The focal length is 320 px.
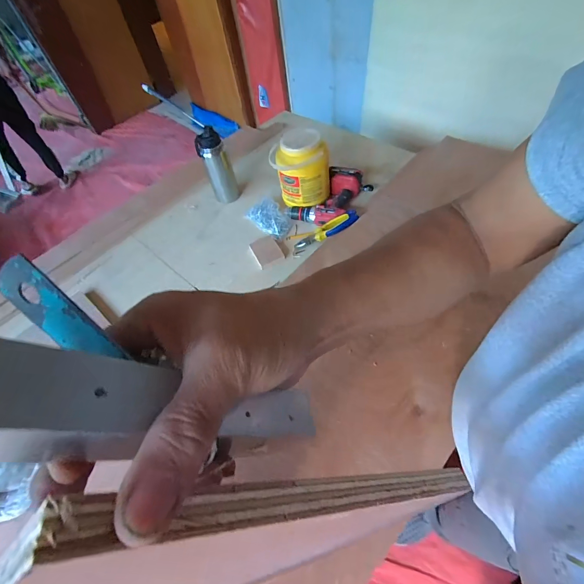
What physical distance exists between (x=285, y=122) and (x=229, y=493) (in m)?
1.538

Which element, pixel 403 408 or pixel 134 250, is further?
pixel 134 250

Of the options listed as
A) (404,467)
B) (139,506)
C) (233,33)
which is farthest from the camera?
(233,33)

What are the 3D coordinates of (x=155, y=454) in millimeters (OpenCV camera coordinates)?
(-51, 61, 120)

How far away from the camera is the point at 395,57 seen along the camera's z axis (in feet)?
4.643

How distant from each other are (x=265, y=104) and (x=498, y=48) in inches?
69.55

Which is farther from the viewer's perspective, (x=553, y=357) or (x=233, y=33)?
(x=233, y=33)

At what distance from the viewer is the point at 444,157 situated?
0.942 meters

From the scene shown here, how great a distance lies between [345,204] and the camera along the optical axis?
1012mm

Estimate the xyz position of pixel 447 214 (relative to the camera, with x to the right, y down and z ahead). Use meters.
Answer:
(0.156, -0.078, 0.324)

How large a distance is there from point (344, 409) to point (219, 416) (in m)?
0.555

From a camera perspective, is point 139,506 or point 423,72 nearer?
point 139,506

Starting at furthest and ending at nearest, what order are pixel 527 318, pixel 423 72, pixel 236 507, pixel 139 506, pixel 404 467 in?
pixel 423 72 > pixel 404 467 > pixel 527 318 > pixel 236 507 > pixel 139 506

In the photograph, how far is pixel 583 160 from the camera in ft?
0.716

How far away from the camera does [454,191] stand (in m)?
0.839

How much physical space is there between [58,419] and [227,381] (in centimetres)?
6.0

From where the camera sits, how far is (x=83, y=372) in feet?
0.412

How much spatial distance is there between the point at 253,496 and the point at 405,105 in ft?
5.775

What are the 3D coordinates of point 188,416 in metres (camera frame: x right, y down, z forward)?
(-0.041, 0.049, 0.128)

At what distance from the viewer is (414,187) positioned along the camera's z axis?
3.026ft

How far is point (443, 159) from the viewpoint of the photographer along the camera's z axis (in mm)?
938

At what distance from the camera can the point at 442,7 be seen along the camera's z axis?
1.172 metres

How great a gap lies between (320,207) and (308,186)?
0.236 ft
